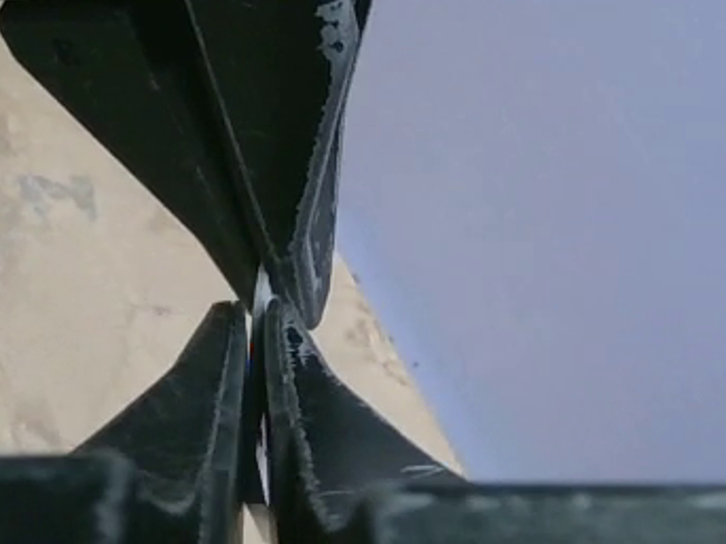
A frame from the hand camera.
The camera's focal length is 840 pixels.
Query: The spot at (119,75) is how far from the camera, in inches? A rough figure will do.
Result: Maybe 5 in.
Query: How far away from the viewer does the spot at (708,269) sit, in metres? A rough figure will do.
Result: About 0.63 m from the camera.
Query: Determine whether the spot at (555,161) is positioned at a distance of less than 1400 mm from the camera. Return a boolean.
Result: true
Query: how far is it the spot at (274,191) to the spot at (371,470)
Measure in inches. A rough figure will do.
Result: About 4 in, straight-line.
